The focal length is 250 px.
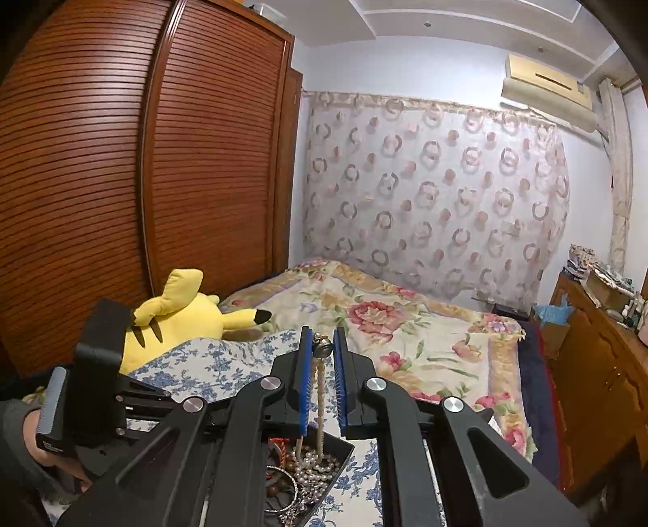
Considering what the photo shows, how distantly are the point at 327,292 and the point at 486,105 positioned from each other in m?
1.86

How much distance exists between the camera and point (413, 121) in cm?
161.4

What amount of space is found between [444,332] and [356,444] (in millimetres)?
898

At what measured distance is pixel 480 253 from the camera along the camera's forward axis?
1.67 m

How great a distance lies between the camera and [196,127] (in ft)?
2.45

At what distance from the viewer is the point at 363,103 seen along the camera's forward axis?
1737mm

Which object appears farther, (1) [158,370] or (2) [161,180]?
(2) [161,180]

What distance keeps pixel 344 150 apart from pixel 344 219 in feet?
2.01

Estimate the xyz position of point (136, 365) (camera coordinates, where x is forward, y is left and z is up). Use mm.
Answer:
(472, 474, -232)

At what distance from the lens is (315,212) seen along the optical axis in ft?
7.43

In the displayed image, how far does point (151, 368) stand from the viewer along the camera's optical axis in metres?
0.35

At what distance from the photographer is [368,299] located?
126.3cm

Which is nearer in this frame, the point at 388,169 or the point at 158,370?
the point at 158,370

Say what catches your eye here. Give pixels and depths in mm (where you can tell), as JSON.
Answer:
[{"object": "yellow plush toy", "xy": [182, 308], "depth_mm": 643}, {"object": "pearl necklace", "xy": [321, 389]}, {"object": "wardrobe", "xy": [122, 162], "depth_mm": 568}, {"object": "bangle", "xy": [284, 483]}]

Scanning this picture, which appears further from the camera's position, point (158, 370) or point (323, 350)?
point (158, 370)

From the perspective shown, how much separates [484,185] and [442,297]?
3.216 ft

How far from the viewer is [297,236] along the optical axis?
239.2 centimetres

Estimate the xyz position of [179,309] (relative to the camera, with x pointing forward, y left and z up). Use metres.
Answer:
(0.633, 0.415, -0.103)
